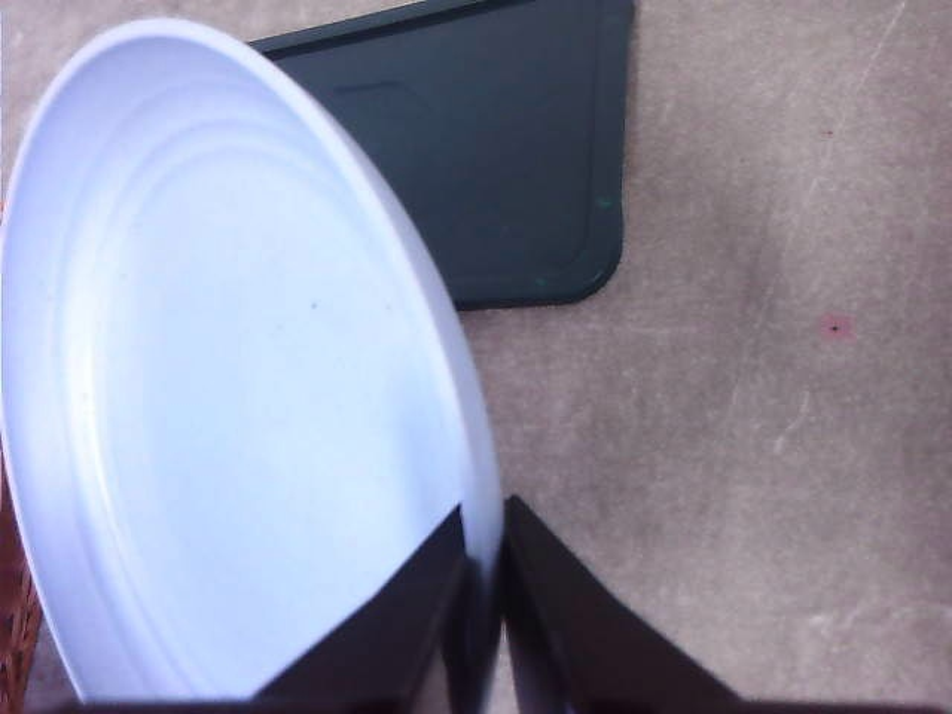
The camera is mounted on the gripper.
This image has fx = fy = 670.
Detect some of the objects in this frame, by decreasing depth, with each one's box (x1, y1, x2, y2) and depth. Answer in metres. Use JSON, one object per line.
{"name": "brown wicker basket", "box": [0, 470, 40, 714], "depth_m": 0.311}
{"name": "dark green tray", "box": [253, 0, 634, 308], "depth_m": 0.301}

